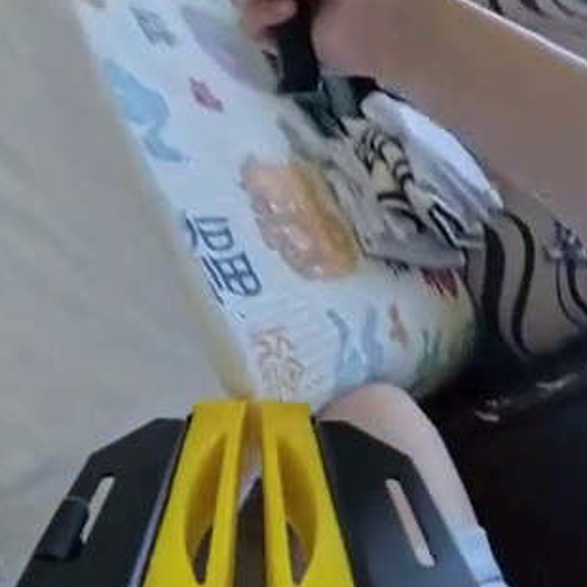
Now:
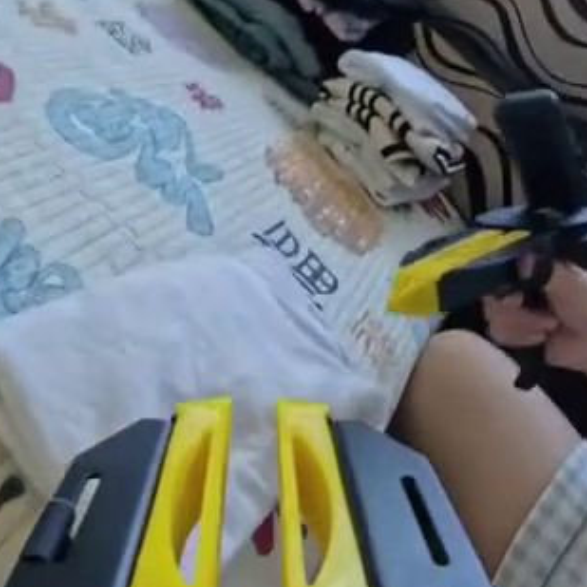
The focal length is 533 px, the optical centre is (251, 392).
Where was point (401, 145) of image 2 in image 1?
[399, 193]
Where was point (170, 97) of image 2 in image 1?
[166, 85]
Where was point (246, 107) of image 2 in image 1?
[249, 119]
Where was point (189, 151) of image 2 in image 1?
[155, 129]
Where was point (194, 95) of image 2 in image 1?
[194, 91]
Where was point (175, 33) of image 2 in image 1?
[213, 41]
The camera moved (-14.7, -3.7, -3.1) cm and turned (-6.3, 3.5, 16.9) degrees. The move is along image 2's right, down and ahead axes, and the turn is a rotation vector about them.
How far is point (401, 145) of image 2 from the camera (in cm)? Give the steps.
Match in image 1: (399, 193)
Lens distortion: too large to triangulate
Estimated depth: about 69.2 cm
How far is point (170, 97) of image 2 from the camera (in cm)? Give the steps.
Match in image 1: (166, 85)
Lens distortion: too large to triangulate
Estimated depth: about 52.8 cm
